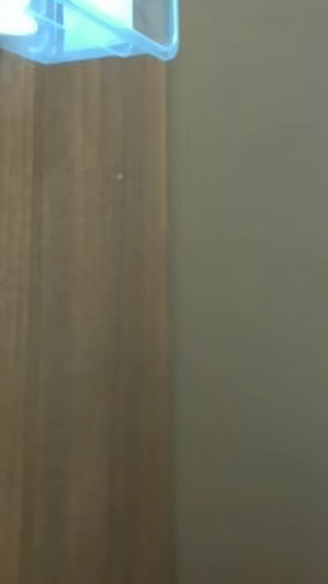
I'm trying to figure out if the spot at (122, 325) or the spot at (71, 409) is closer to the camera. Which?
The spot at (71, 409)
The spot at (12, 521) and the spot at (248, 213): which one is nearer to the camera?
The spot at (12, 521)
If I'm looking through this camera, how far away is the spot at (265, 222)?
Around 59.4 cm
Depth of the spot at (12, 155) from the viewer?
Around 39.5 cm
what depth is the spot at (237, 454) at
Around 62.4 cm
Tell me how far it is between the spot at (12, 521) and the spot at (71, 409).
Around 9.0 cm
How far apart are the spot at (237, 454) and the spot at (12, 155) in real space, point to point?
Around 38.1 cm
